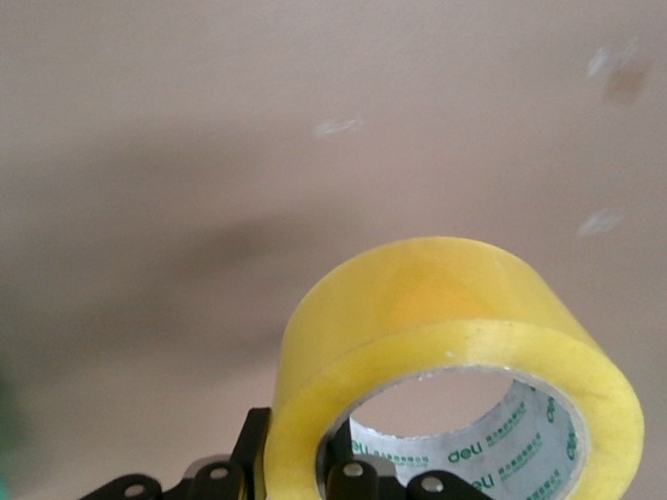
How far is the tape at pixel (457, 349) from me, looking through this camera?
A) 6.0 cm
B) 11.8 cm
B
Tell me if pixel (373, 416) is farther away than pixel (135, 108).
A) Yes
B) No
A
Nearer to camera: pixel (120, 4), or pixel (552, 42)?
A) pixel (120, 4)
B) pixel (552, 42)
A
Let me know the depth of pixel (297, 404).
A) 8.1 cm
B) 12.6 cm
B
dist the tape at pixel (457, 349) to pixel (135, 108)?
A) 8.4 cm
B) 14.8 cm
C) 26.0 cm
C
What's the as-the-crow-flies distance from pixel (120, 4) to pixel (334, 9)?
A) 19.8 cm
B) 12.7 cm
C) 8.2 cm
B
I need to know: is pixel (334, 9) over 20 cm from the camera?
A) No
B) Yes
B
